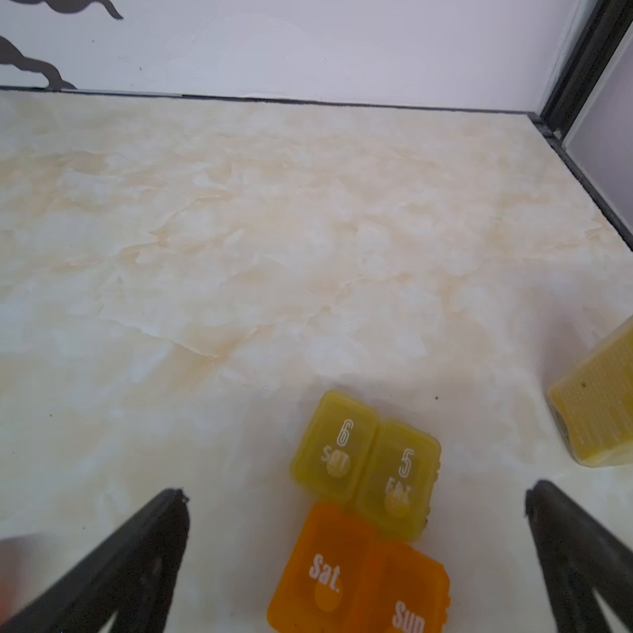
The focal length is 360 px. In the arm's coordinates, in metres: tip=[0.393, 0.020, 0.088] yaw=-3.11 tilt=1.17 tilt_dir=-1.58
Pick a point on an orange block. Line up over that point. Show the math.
Orange block: at (357, 581)
Where the gripper would land: (348, 550)
Offset right in the picture ≈ 0.004 m
Offset up in the picture ≈ -0.009 m
Picture right, in the arm's axes = (cos(yaw), sin(yaw)) = (cos(-3.11), sin(-3.11)) = (-1.000, -0.032)
Picture up, in the arm's axes = (-sin(yaw), cos(yaw)) = (0.032, -1.000)
Move = offset right · picture right + offset up · picture up = 0.004 · (-1.000, -0.032) + (-0.009) · (0.032, -1.000) = (-0.004, 0.009) m
Target = tip + move = (0.393, 0.020) + (-0.004, 0.009) = (0.389, 0.029) m
Distance to move = √((-0.004)² + 0.009²) = 0.010 m
Lined up to begin with (within 0.02 m)? 0.010 < 0.02, so yes
